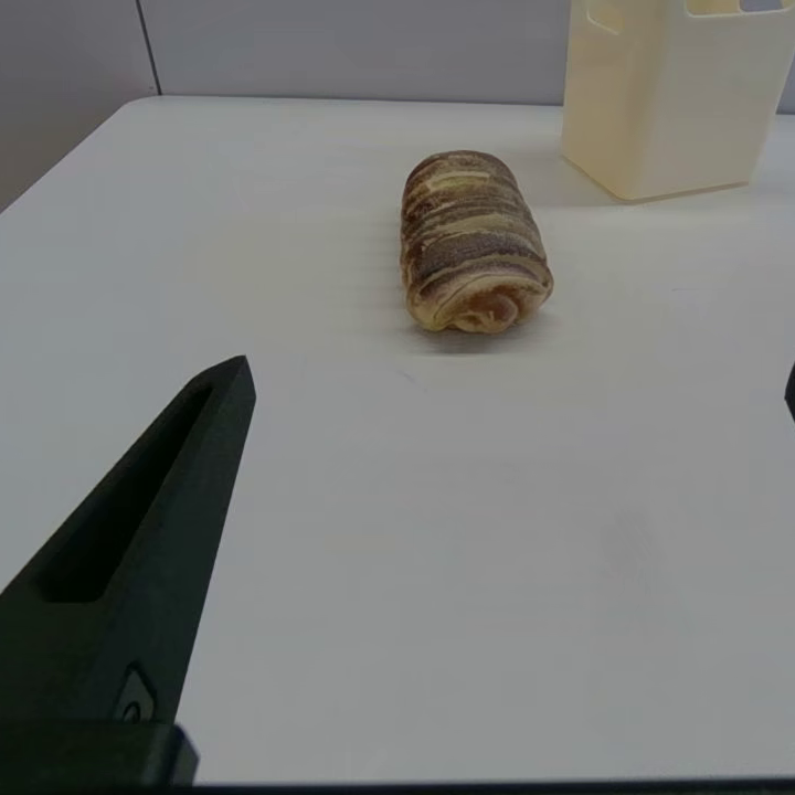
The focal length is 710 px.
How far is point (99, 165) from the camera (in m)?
0.481
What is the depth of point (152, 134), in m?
0.525
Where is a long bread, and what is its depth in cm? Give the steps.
Location: (473, 243)
Endpoints: (400, 242), (542, 242)
Size in pixels = 542 - 400 = 142 px
Physical size ~ 6.9 cm
Depth = focal length * physical size / size in pixels = 710 * 6.9 / 142 = 34.5 cm
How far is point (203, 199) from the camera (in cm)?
44.3
